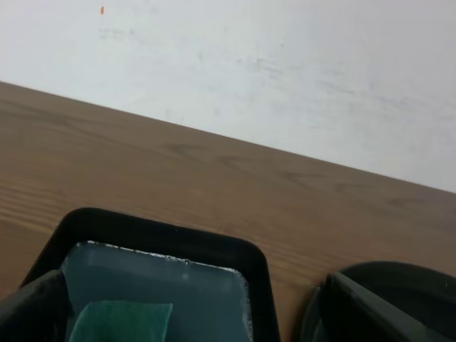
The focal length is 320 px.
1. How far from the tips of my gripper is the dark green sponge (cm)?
15.3 centimetres.
